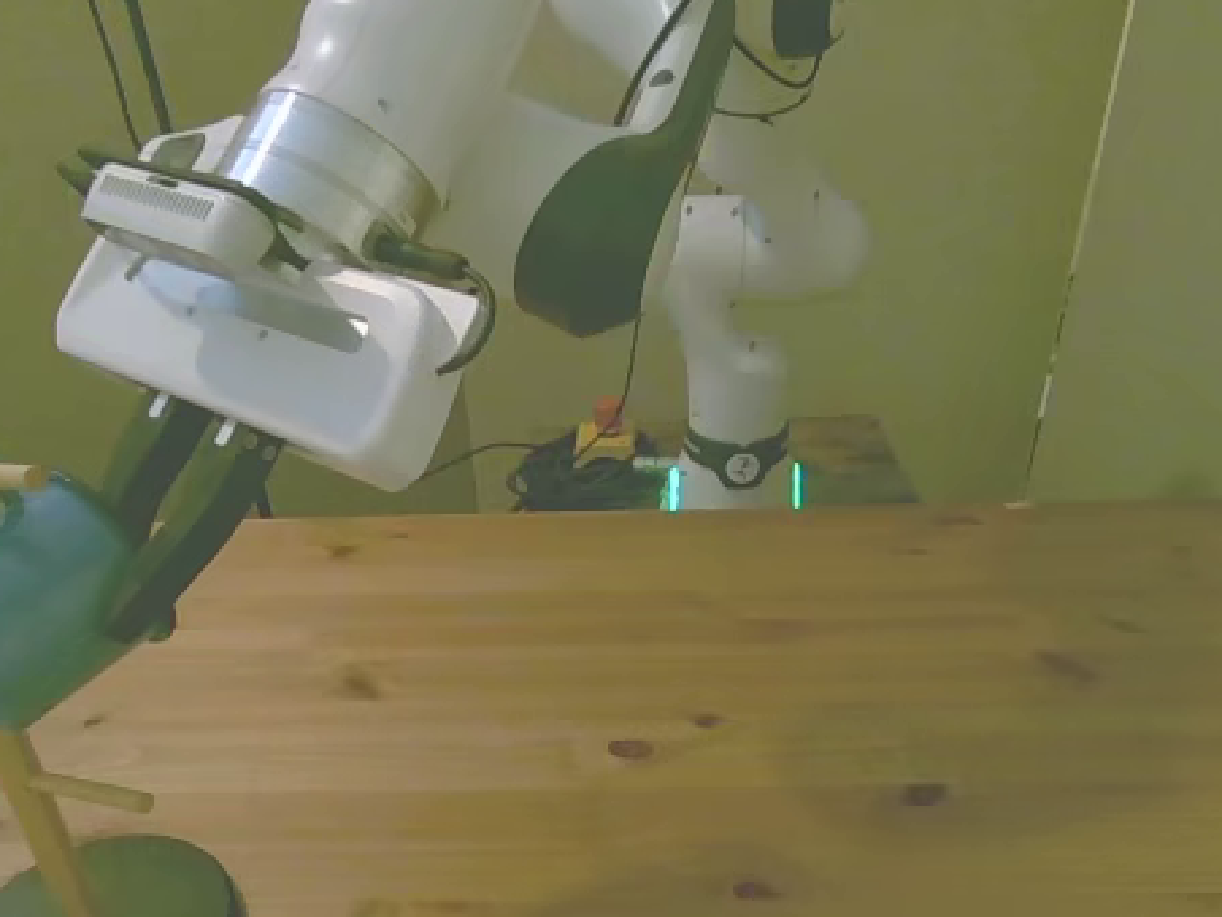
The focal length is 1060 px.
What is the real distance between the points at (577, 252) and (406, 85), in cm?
10.8
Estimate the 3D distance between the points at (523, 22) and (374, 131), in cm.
9.4
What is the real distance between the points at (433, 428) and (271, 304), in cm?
8.9
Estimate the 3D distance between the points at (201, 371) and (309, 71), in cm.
12.5
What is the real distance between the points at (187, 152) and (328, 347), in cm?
11.9
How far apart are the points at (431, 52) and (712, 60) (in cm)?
21.5
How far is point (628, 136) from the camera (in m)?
0.51
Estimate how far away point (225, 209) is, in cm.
44.5
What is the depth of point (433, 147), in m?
0.44
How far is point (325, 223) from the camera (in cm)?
41.3
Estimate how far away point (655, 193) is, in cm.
50.2
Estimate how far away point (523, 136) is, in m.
0.50
